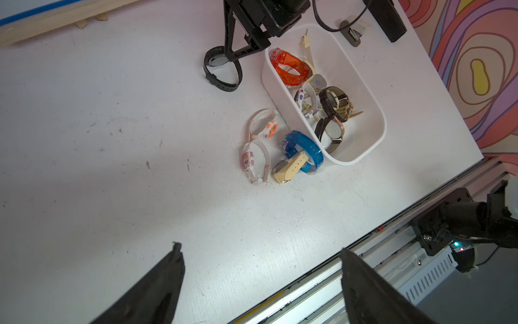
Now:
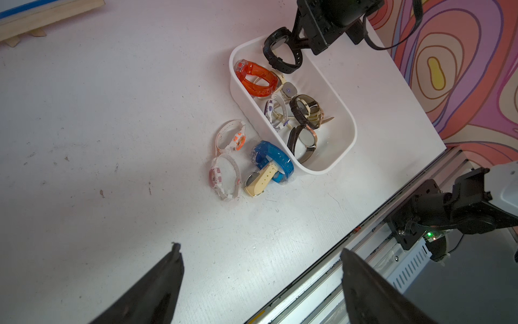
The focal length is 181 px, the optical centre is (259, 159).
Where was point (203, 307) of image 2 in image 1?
[229, 278]
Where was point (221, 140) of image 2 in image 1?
[254, 127]
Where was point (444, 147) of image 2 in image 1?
[481, 157]
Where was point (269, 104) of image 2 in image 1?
[300, 93]
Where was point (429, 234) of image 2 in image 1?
[456, 244]
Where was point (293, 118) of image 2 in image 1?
[321, 109]
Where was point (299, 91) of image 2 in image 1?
[328, 84]
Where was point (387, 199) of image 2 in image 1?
[413, 202]
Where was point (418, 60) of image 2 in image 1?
[459, 61]
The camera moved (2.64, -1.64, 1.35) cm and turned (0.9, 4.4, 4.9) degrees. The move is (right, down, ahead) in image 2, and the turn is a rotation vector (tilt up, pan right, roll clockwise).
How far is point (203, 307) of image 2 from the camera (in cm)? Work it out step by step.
Match in image 1: (229, 278)
Lens distortion: small, but non-square pixels can throw off triangulation
Depth by eye ≈ 24.3 cm
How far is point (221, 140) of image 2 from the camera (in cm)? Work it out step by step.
Match in image 1: (254, 127)
Lens distortion: small
With the camera's turn undone = (254, 127) rotated by (-0.9, -4.4, -4.9) degrees = (237, 131)
Parallax in x = 237 − 221 = 16 px
Pixels from centre = 237 − 259 = -22 px
Depth = (focal length × move right − pixels from centre × move ahead) ÷ parallax = (181 × 2.64 − (-22) × 1.35) ÷ 16 = (477.84 − (-29.7)) ÷ 16 = 507.54 ÷ 16 = 31.7 cm
